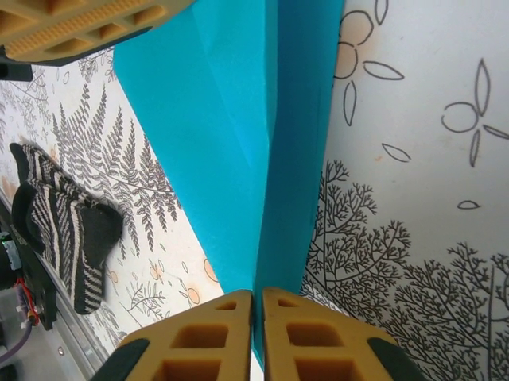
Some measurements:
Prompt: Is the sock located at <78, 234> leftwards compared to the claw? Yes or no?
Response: yes

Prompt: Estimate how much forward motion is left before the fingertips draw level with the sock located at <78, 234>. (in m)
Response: 0.10 m

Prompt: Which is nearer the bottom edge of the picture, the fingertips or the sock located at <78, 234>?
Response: the fingertips

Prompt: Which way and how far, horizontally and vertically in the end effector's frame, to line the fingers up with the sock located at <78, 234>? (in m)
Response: left: 0.12 m, down: 0.05 m

